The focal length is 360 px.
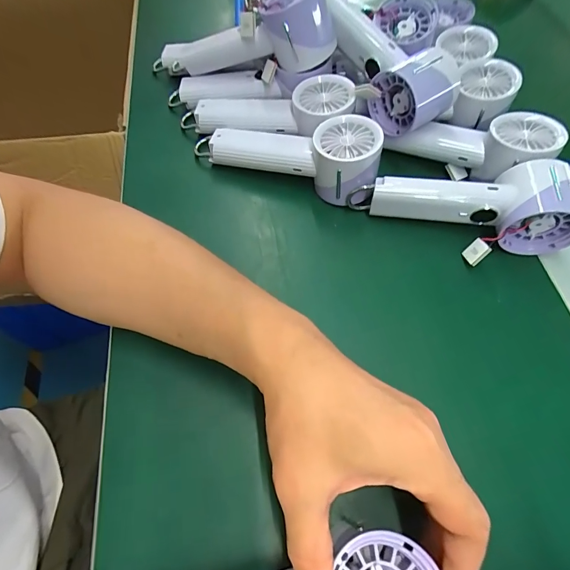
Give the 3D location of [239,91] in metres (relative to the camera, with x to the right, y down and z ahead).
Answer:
(-0.051, -0.215, 0.392)

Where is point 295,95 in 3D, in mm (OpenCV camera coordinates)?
(10, -193, 363)

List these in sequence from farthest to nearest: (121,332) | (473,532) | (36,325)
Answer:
(36,325), (121,332), (473,532)

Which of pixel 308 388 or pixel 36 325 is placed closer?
pixel 308 388

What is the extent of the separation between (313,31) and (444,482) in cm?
43.9

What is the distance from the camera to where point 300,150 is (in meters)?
0.352

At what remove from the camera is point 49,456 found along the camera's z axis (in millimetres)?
389

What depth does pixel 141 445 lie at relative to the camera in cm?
27.2

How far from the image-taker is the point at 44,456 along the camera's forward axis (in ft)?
1.271

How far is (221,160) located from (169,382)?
0.759 ft

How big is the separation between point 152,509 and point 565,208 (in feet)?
1.272

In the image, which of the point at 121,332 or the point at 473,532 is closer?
the point at 473,532

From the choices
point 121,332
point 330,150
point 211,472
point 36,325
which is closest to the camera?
point 211,472

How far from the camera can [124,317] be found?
0.263 meters

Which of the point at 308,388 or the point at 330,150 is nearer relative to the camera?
the point at 308,388

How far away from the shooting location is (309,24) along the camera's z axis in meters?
0.378

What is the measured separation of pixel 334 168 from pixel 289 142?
0.072m

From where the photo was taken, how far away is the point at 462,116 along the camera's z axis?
383mm

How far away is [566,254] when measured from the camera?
33.6 centimetres

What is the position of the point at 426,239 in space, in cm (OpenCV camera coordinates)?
(13.7, -4.4, 35.6)

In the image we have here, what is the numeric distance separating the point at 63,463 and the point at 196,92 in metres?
0.448

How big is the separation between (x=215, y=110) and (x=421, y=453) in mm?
380

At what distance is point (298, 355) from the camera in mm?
207
